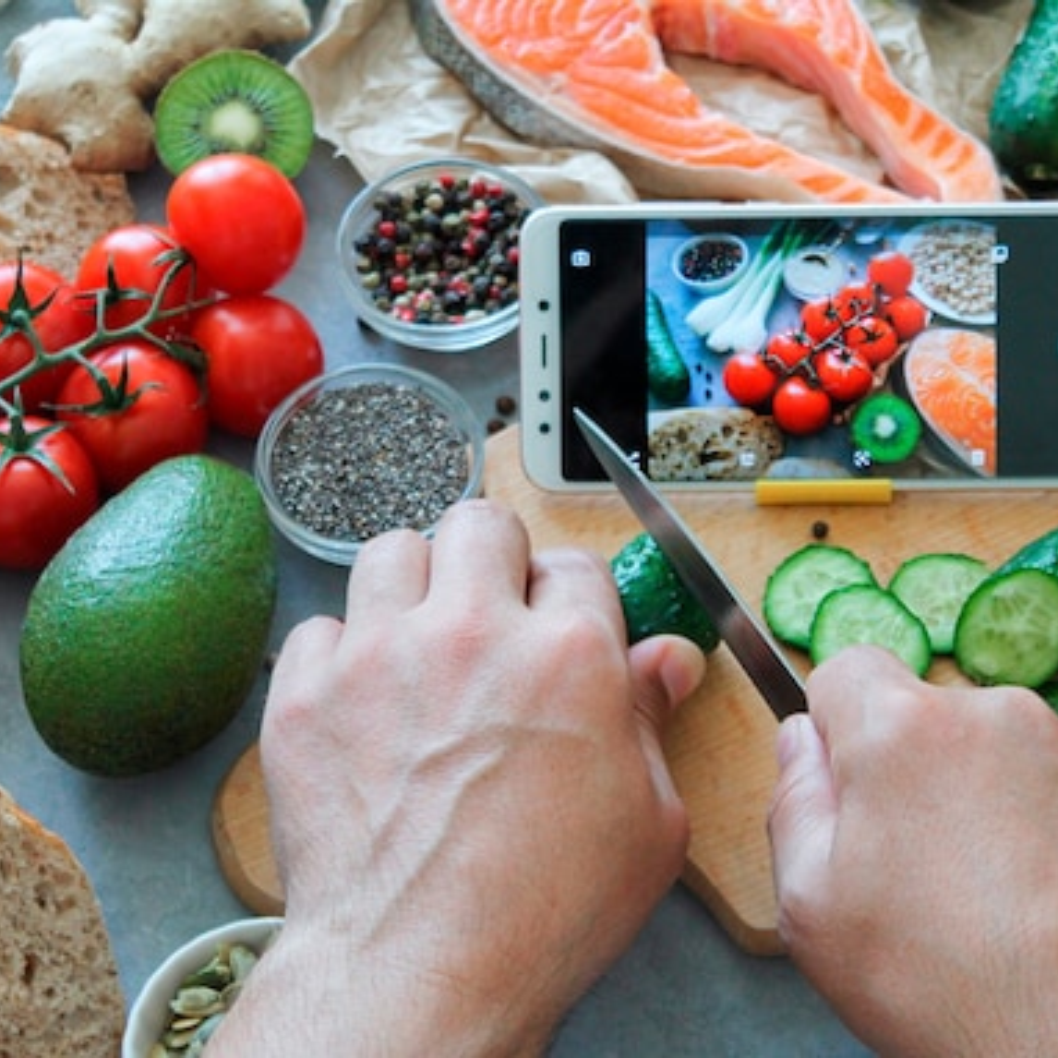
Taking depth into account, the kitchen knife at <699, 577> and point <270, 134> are 8.2 inches apart.
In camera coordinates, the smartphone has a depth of 29.0 inches.
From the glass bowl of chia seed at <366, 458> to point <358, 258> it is 2.5 inches.
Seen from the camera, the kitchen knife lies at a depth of 26.5 inches.
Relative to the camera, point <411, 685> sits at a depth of 24.2 inches.
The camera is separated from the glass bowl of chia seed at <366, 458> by 29.7 inches.
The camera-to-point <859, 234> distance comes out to 29.0 inches.
